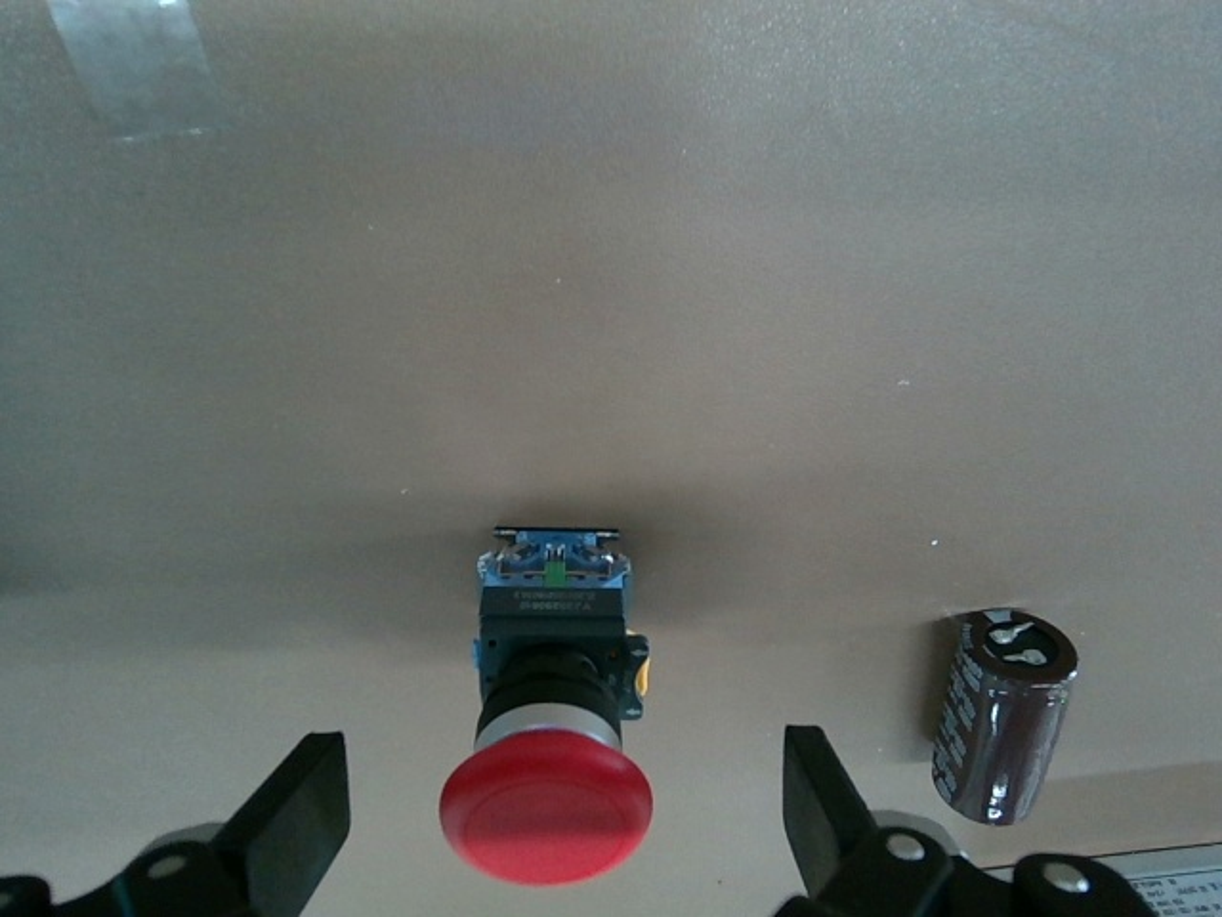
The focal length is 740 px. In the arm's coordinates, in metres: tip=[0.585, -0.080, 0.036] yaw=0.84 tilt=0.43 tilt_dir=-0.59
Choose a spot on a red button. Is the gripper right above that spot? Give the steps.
Red button: at (547, 816)
Spot straight below the gripper: (570, 746)
Offset right in the picture ≈ -0.003 m
Offset up in the picture ≈ 0.016 m (measured parallel to the ground, though from here the point appears below the landing spot)
Picture right, in the arm's axes = (cos(yaw), sin(yaw)) = (cos(0.84), sin(0.84)) = (0.667, 0.745)
Picture up, in the arm's axes = (-sin(yaw), cos(yaw)) = (-0.745, 0.667)
Move = offset right × picture right + offset up × picture up = -0.003 × (0.667, 0.745) + 0.016 × (-0.745, 0.667) = (-0.014, 0.008) m
Target = tip + move = (0.585, -0.080) + (-0.014, 0.008) = (0.571, -0.072) m
Length of the move = √((-0.014)² + 0.008²) = 0.016 m
Lined up (within 0.02 m)? 0.016 < 0.02, so yes
